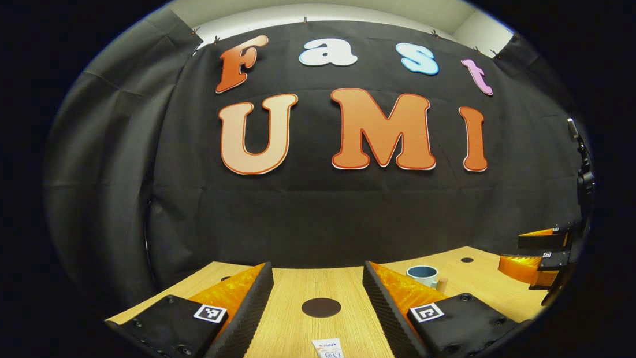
> I want to know how far pixel (405, 183) is from the camera. (in centimeters)
About 60.7 cm
> Tell me the distance from the viewpoint to pixel (246, 115). (in centimeters)
About 59.1 cm
> What is the distance between the camera and pixel (353, 244)? (in centimeters)
About 60.3 cm
